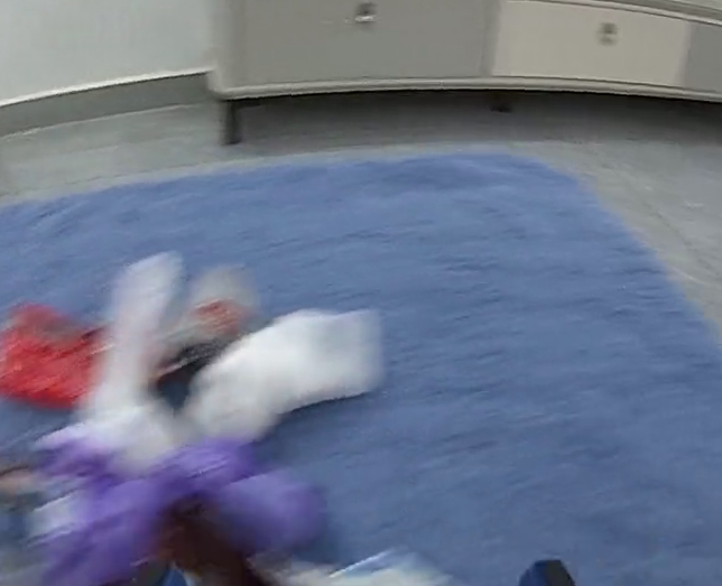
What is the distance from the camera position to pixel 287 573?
6.05 inches

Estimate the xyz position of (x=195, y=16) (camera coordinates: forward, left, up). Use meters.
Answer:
(1.602, 0.408, 0.707)

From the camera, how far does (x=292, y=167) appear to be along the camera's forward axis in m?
0.408

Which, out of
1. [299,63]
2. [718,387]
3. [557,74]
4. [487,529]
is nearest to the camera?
[487,529]

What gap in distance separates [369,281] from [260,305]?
53 millimetres

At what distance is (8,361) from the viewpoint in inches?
9.77

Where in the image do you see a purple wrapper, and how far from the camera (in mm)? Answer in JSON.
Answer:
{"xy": [202, 489], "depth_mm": 158}

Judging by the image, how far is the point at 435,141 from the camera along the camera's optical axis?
1578 millimetres

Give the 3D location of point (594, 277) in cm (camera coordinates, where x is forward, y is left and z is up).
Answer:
(33.6, -11.8, 1.0)

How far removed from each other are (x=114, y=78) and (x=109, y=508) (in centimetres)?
172.2

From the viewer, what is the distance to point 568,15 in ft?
5.021

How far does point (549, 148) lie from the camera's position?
1.605 m

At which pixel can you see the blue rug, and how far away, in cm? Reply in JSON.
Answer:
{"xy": [588, 354], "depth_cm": 28.9}

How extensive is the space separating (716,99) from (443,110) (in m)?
0.816

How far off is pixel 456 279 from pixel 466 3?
1.330 metres

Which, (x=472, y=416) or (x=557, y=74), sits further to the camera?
(x=557, y=74)

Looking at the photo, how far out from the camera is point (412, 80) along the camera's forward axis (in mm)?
1553

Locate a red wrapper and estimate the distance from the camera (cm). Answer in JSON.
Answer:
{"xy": [38, 360], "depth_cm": 25.2}

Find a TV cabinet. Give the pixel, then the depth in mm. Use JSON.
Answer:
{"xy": [508, 29], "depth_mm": 1526}

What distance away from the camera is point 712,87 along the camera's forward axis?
68.04 inches

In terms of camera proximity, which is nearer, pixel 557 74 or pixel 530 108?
pixel 557 74
